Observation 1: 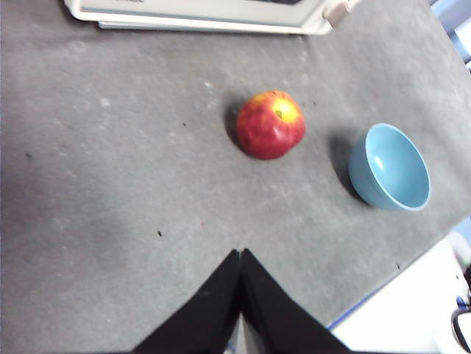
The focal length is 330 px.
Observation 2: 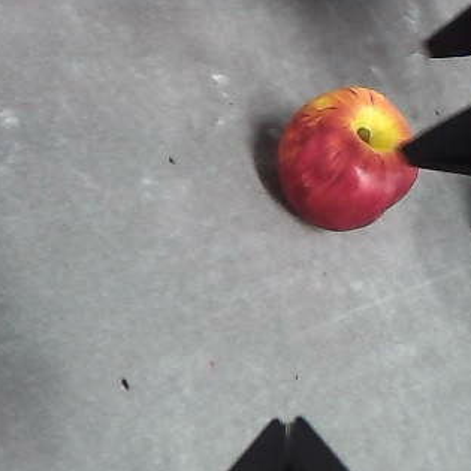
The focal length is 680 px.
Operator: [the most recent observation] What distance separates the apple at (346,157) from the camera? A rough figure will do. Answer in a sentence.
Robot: It's 35 centimetres away.
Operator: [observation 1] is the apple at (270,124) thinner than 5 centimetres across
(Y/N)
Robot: N.
